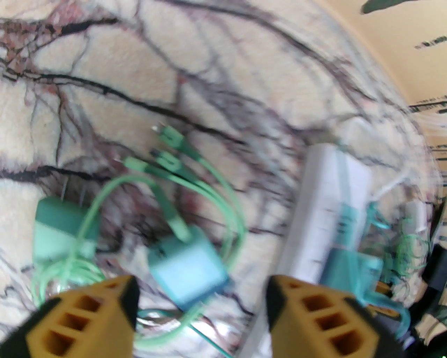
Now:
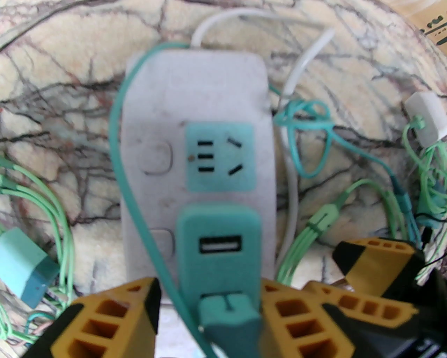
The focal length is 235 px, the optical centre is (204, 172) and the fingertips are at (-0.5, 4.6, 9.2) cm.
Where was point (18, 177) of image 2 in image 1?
[197, 170]
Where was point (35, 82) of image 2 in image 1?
[236, 84]
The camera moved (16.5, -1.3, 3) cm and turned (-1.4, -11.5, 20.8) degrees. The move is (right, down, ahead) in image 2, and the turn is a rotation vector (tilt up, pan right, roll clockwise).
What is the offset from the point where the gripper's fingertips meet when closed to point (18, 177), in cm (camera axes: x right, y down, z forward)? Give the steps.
In image 1: (197, 170)
Lens distortion: too large to triangulate
Estimated depth ≈ 13.0 cm
Right of the camera ≈ -13.9 cm
Down from the camera ≈ 0.4 cm
From the fingertips = (right, down, depth) − fingertips = (-13.9, 0.4, 13.0) − (-0.5, 4.6, 9.2) = (-13.4, -4.2, 3.8) cm
Between the fingers? no
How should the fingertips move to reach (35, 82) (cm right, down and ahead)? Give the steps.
In image 1: (236, 84)
Lens distortion: too large to triangulate
Estimated depth ≈ 13.5 cm
Right of the camera ≈ -13.3 cm
Down from the camera ≈ -7.1 cm
From the fingertips = (right, down, depth) − fingertips = (-13.3, -7.1, 13.5) − (-0.5, 4.6, 9.2) = (-12.8, -11.7, 4.3) cm
Between the fingers? no
